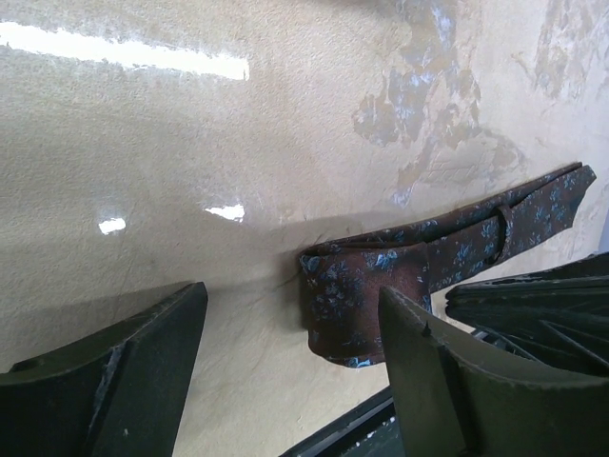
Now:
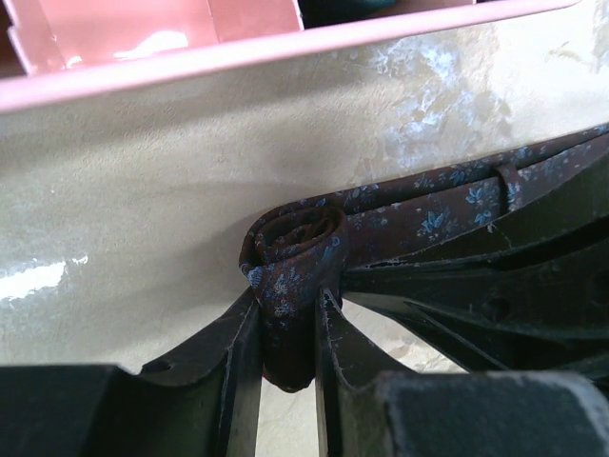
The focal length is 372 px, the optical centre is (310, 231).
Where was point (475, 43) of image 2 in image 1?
[467, 19]
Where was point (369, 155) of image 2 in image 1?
[375, 93]
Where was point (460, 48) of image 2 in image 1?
[457, 18]
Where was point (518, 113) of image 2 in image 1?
[484, 101]
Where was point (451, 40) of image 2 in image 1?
[453, 7]
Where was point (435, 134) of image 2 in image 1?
[427, 94]
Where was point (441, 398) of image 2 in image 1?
on the gripper
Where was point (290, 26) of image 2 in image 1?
out of view
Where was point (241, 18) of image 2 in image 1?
out of view
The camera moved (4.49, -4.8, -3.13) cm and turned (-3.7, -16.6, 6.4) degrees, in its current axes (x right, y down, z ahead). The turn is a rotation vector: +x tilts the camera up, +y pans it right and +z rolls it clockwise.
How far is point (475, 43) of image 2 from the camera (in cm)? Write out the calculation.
Match in image 1: (467, 19)
Lens distortion: small
Corrected for the turn = (467, 19) rotated by (3.7, 16.6, -6.4) degrees = (593, -86)
Disparity in y = -86 - 43 = -129 px
Pixels from centre = -86 - 231 = -317 px
Depth = (focal length · move down - pixels from centre · move ahead) / disparity = (372 · (-4.8) - (-317) · (-3.13)) / (-129) = (-1785.6 - 992.21) / (-129) = -2777.81 / (-129) = 21.5 cm
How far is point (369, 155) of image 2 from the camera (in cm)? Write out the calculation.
Match in image 1: (375, 93)
Lens distortion: small
Corrected for the turn = (375, 93) rotated by (3.7, 16.6, -6.4) degrees = (479, 36)
Disparity in y = 36 - 155 = -119 px
Pixels from centre = 36 - 231 = -195 px
Depth = (focal length · move down - pixels from centre · move ahead) / disparity = (372 · (-4.8) - (-195) · (-3.13)) / (-119) = (-1785.6 - 610.35) / (-119) = -2395.95 / (-119) = 20.1 cm
